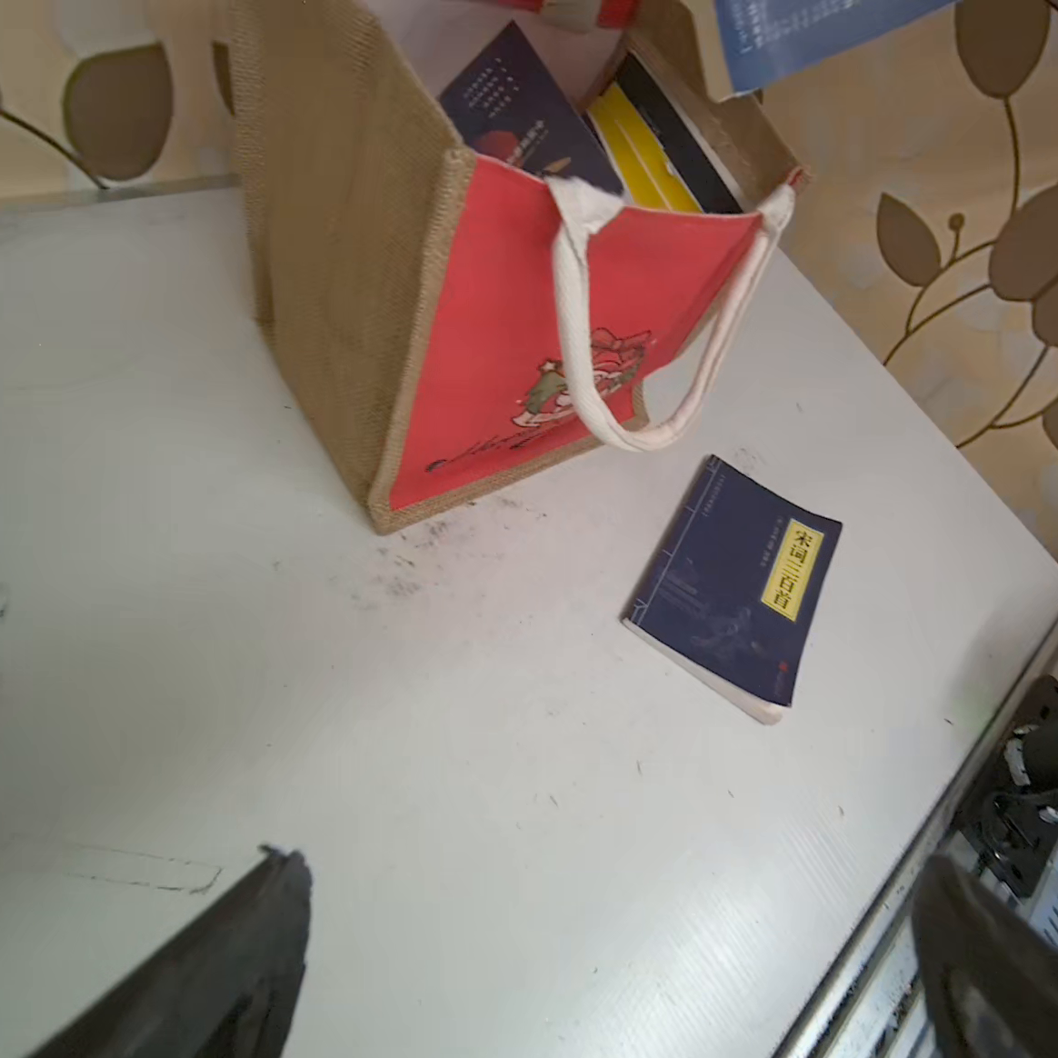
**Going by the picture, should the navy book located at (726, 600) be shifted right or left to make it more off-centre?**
right

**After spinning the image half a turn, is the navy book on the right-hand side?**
no

